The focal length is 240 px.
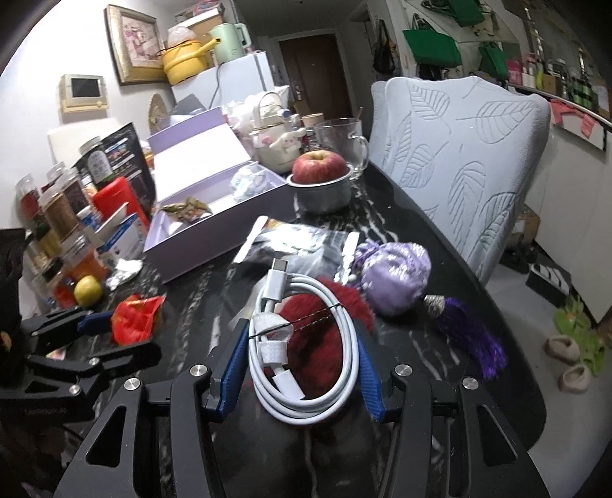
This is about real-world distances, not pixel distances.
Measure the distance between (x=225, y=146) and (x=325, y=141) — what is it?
0.266 metres

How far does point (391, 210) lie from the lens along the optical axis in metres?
0.312

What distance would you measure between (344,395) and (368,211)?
0.277 meters

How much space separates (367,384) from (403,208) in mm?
285

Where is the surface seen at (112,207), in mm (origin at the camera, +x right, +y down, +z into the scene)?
(-402, -115, 374)

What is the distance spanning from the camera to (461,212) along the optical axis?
327 millimetres

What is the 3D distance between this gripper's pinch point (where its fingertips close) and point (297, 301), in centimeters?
4.2

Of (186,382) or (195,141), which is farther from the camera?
(195,141)

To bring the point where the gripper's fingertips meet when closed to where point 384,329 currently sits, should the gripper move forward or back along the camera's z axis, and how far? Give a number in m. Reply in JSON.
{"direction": "forward", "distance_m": 0.052}

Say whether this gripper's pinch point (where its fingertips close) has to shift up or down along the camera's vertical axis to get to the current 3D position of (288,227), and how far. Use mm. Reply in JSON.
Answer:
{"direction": "up", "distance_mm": 73}

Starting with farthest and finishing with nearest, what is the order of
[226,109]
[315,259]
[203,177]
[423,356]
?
[226,109]
[203,177]
[315,259]
[423,356]

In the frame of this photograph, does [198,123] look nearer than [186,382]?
No

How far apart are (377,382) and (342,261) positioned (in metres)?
0.168

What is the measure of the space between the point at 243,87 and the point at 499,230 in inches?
46.47

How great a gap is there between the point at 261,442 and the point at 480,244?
0.382 metres

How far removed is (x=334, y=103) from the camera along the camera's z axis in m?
3.189

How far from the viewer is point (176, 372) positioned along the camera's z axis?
0.186 metres

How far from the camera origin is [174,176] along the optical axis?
0.462 m

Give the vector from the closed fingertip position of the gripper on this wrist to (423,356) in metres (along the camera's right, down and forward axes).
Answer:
(0.093, 0.036, 0.024)

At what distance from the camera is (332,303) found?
111 mm

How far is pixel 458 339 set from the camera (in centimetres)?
14.9

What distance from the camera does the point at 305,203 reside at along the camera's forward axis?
1.064 feet

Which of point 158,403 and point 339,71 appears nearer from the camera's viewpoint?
point 158,403

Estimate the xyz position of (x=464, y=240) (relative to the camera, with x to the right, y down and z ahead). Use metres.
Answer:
(0.272, -0.035, 0.324)

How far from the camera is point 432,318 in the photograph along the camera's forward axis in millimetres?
175

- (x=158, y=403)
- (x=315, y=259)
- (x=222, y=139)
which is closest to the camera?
(x=158, y=403)

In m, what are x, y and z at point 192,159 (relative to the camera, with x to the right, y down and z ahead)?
(-0.259, -0.243, 0.484)
